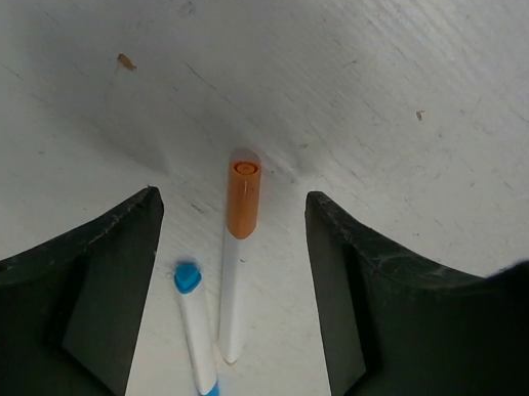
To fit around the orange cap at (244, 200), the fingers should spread 1.2 cm.
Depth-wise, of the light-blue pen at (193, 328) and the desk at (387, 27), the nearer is the desk.
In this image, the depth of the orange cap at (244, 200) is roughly 15.8 cm.
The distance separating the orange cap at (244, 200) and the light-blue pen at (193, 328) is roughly 8.5 cm.
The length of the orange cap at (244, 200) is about 3.3 cm.
